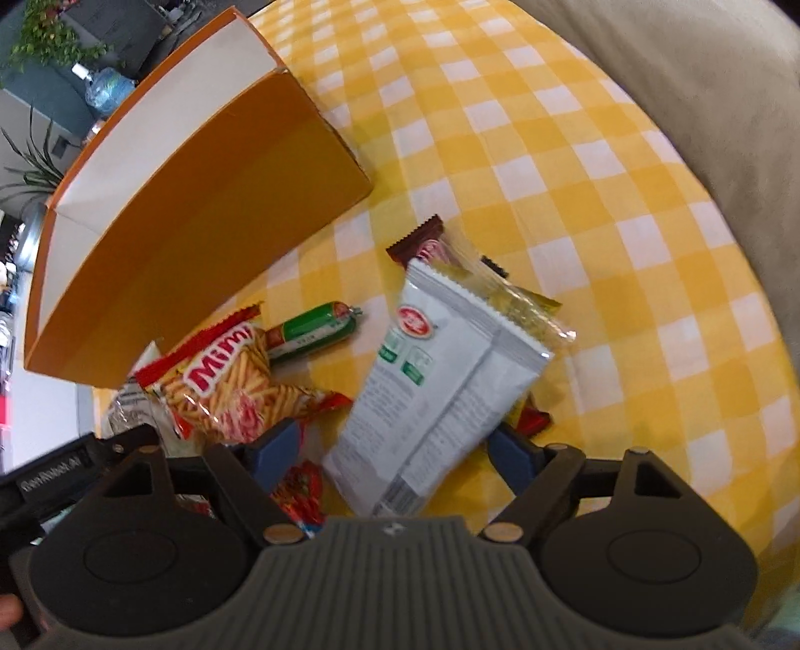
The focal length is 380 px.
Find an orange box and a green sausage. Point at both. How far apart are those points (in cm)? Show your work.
Orange box: pixel (200, 225), depth ≈ 19.0 cm
Green sausage: pixel (310, 330), depth ≈ 20.5 cm
Gap in the image plane ≈ 9.0 cm
Depth gap = 20.5 − 19.0 = 1.5 cm
Straight-line distance = √(gap in the image plane² + depth gap²) = √(9.0² + 1.5²) = 9.1 cm
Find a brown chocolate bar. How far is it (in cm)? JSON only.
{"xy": [420, 240], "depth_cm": 20.5}
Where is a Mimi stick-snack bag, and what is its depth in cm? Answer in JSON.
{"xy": [225, 385], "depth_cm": 16.6}
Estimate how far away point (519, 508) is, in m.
0.065
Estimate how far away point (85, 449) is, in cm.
12.6
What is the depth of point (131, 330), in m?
0.227
